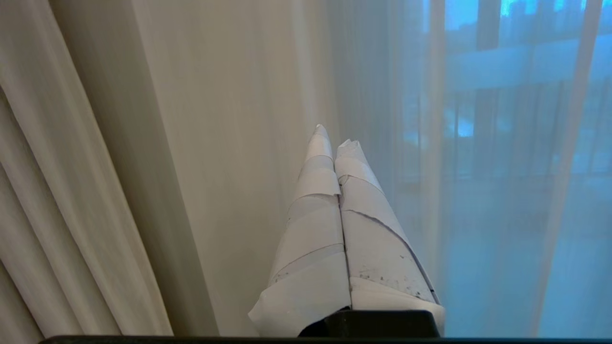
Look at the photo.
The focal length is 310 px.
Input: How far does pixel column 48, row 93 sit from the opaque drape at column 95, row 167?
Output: 12.5 centimeters
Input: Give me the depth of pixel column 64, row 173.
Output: 48.6 centimeters
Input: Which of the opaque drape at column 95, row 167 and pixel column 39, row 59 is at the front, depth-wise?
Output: pixel column 39, row 59
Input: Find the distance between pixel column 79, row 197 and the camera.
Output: 50.3 centimeters
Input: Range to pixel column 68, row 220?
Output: 50.1 centimeters
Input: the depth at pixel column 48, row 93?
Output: 45.3 centimeters
